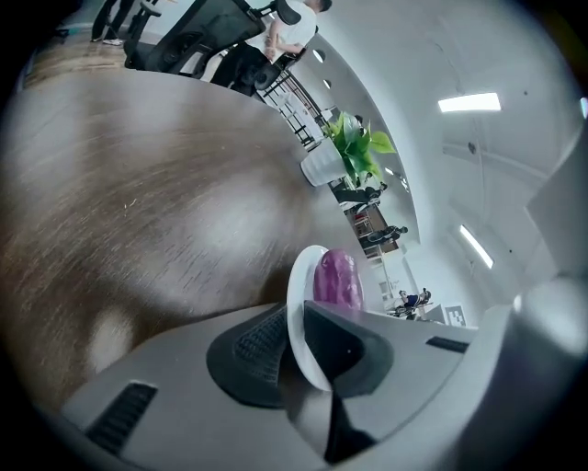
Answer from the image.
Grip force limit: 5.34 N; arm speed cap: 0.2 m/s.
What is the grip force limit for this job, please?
5.34 N
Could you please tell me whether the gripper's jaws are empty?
No, they aren't empty.
Tell me the distance between the camera and point column 410, row 149. Answer in a sentence.
Relative to the camera, point column 410, row 149 sits at a depth of 256.3 centimetres.
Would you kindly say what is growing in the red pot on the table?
The pot is white; it holds a green leafy plant.
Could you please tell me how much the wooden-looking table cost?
I'm afraid I can't tell the table's price from a photo.
